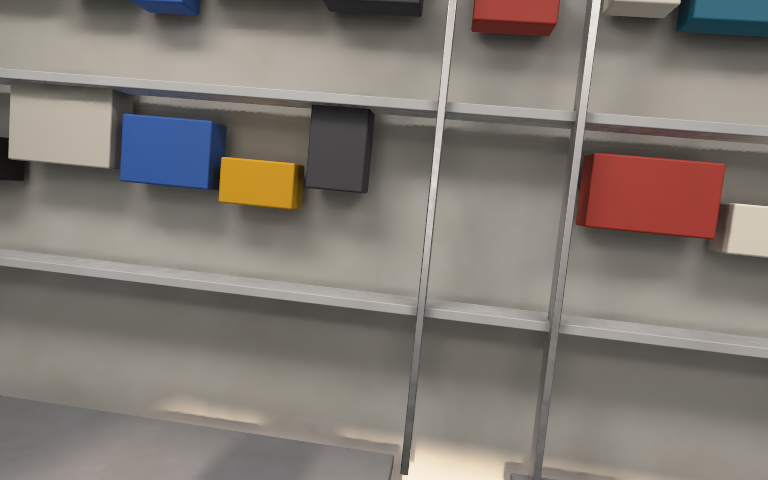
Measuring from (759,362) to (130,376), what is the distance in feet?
5.737

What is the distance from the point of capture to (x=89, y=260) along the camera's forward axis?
152.4cm

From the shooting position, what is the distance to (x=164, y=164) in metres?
1.414

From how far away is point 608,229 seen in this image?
1405 mm

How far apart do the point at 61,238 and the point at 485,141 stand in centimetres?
127.2

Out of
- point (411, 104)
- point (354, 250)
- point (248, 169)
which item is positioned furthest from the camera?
point (354, 250)

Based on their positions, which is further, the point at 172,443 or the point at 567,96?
the point at 567,96

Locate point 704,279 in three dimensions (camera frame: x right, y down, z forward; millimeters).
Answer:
(829, 102, 1386)

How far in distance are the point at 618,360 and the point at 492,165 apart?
0.619 metres

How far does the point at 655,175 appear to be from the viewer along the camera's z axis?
4.158ft

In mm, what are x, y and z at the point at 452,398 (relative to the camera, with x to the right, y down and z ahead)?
(191, 442, 1492)

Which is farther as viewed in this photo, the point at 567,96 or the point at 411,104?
the point at 567,96

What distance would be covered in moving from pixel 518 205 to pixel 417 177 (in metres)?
0.280

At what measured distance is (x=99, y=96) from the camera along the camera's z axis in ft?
4.664

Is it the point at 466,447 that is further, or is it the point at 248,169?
the point at 466,447

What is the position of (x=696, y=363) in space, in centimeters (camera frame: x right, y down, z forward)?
(82.0, 32.4, 140.5)

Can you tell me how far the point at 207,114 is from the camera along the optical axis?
1.513 metres

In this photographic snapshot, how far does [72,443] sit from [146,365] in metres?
0.351

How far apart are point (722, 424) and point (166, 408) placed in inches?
61.13

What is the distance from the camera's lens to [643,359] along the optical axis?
55.92 inches

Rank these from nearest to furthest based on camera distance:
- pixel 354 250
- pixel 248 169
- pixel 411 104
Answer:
pixel 411 104 → pixel 248 169 → pixel 354 250

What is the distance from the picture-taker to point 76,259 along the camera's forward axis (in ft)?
4.987

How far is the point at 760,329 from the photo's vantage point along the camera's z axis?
4.523 ft
